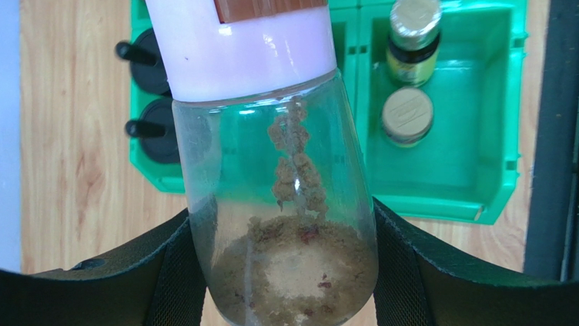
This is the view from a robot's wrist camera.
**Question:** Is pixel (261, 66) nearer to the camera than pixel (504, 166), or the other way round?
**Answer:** pixel (261, 66)

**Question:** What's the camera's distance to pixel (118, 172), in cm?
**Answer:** about 47.0 centimetres

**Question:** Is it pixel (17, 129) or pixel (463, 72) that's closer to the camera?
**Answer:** pixel (463, 72)

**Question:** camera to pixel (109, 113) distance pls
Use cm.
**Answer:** about 47.1 centimetres

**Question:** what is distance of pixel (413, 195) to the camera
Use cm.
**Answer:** about 30.2 centimetres

